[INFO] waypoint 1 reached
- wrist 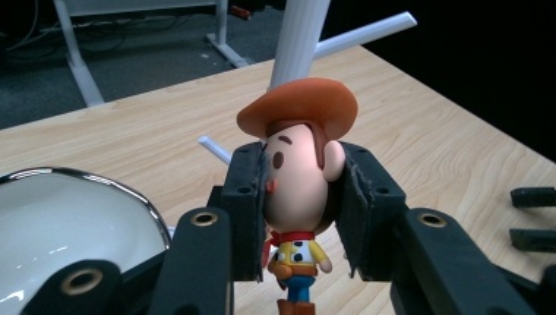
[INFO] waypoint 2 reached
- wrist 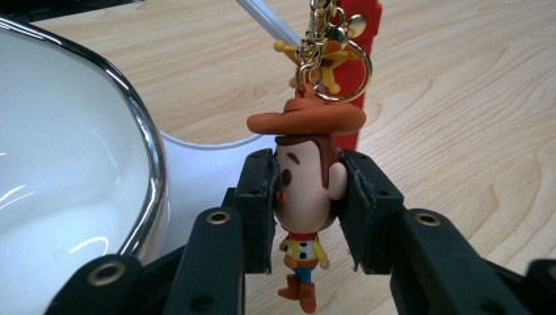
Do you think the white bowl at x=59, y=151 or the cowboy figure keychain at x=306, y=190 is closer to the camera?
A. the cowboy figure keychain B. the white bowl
A
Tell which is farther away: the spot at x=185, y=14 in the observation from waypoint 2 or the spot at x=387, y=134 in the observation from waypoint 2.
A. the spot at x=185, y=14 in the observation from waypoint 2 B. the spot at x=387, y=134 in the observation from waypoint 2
A
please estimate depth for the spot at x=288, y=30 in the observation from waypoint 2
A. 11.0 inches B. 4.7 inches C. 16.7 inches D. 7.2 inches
B
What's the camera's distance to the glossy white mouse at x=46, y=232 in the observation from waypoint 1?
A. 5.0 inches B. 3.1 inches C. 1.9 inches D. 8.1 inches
D
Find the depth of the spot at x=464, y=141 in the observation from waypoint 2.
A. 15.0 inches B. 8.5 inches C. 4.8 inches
B
